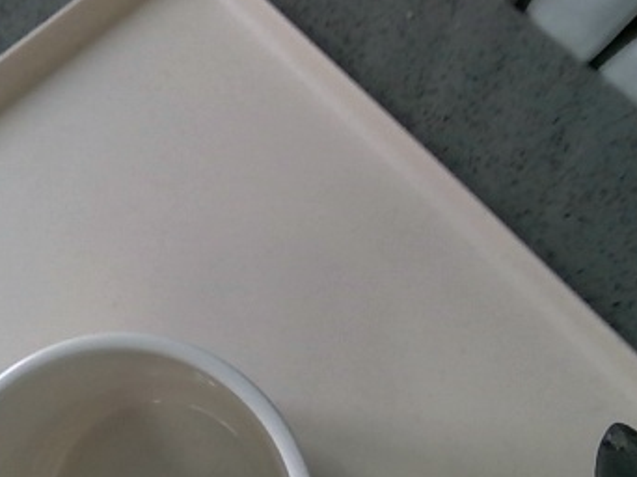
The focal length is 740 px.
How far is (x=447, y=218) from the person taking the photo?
0.947 feet

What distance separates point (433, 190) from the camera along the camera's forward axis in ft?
0.952

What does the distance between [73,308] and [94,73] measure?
0.099 metres

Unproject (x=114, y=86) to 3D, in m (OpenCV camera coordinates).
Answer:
(-0.083, -0.062, 0.297)

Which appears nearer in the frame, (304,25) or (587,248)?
(587,248)

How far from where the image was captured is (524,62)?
0.316 metres

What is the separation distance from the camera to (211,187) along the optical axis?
0.939ft

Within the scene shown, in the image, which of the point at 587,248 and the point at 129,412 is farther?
the point at 587,248

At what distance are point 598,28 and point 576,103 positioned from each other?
0.094 feet

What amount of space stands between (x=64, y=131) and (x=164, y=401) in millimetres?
116

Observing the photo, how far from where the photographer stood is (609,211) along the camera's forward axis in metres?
0.297

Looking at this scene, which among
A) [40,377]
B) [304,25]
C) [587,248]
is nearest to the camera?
[40,377]

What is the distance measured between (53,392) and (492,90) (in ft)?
0.689

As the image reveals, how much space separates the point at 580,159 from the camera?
0.304 metres

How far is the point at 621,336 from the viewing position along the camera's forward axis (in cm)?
28.1

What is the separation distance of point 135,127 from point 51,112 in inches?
1.37

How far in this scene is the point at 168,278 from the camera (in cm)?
27.3

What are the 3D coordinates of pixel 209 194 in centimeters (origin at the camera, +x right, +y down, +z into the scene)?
(-4.2, -1.7, 28.5)

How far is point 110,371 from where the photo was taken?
206 mm

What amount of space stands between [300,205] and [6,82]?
128mm

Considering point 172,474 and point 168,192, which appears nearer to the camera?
point 172,474

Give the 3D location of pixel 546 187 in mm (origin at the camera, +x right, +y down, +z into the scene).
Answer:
(87, -19, 299)

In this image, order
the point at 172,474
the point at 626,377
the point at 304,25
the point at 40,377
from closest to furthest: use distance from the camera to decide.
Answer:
the point at 40,377 → the point at 172,474 → the point at 626,377 → the point at 304,25
